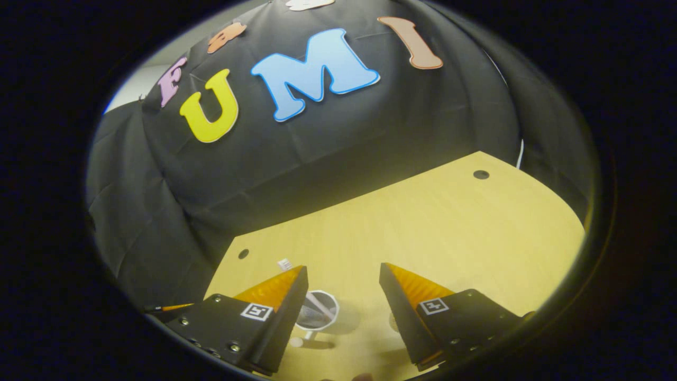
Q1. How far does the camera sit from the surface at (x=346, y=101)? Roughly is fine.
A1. 0.40 m.

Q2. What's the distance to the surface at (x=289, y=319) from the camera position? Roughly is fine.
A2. 0.08 m.

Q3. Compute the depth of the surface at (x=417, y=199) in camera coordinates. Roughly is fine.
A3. 0.43 m.

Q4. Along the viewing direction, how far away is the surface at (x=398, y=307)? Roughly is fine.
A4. 0.09 m.

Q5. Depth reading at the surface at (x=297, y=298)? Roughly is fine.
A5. 0.11 m.

